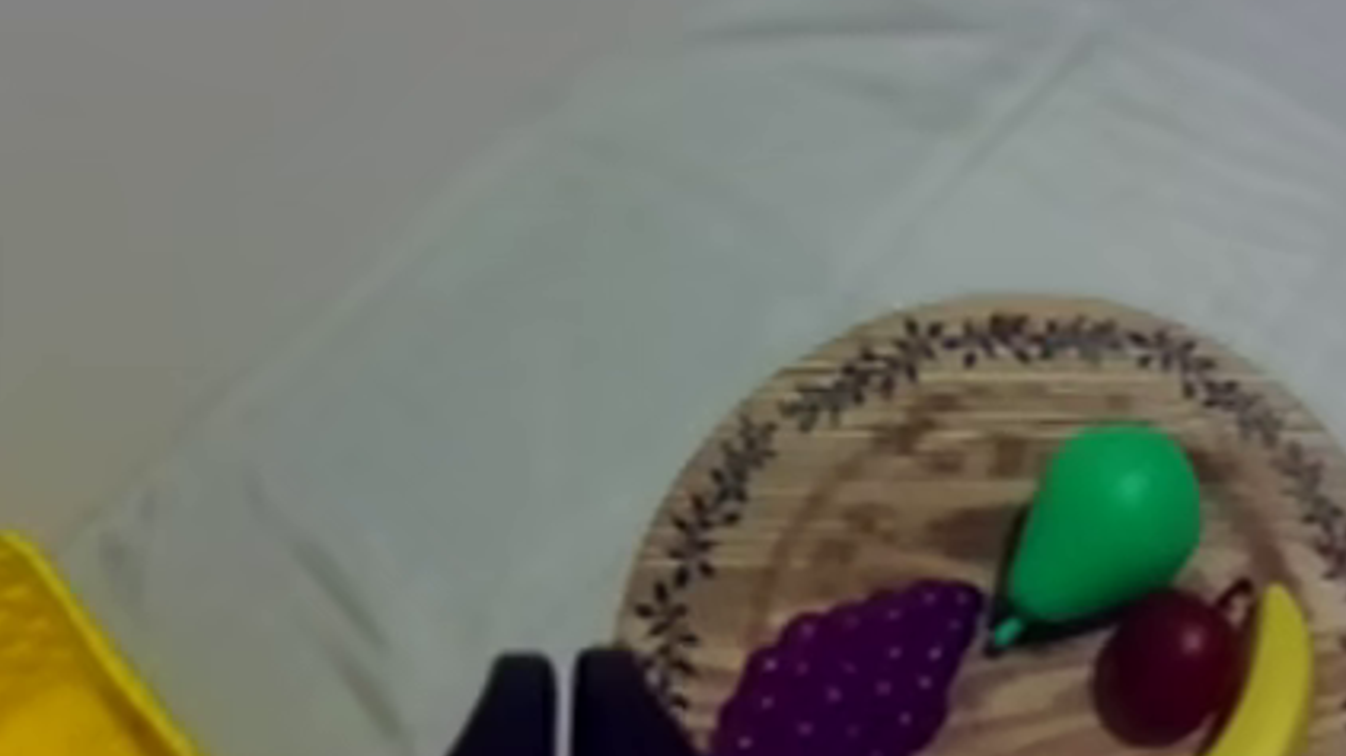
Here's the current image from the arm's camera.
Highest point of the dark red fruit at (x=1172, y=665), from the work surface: 46 millimeters
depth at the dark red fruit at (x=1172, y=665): 393 millimeters
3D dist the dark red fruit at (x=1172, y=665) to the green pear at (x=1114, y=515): 59 millimeters
